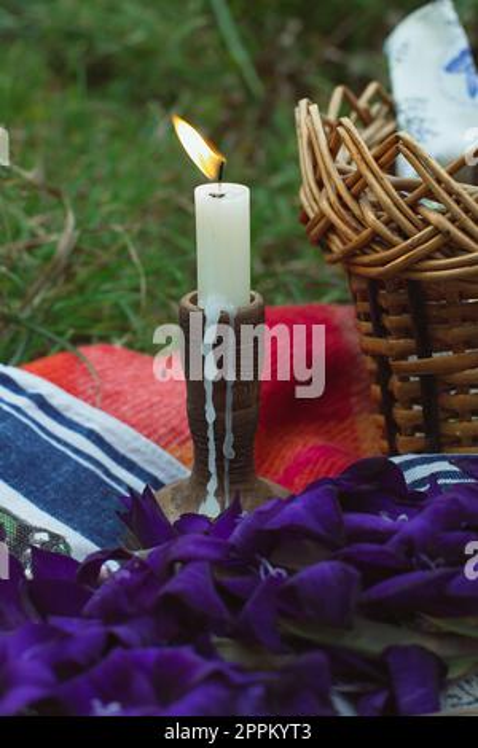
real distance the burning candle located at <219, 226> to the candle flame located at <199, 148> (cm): 3.5
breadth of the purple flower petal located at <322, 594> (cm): 2.2
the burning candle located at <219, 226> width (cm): 2.2
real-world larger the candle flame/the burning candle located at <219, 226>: burning candle
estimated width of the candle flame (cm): 1.0
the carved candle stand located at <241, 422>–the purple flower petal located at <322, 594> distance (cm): 12.7
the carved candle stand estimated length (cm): 9.3
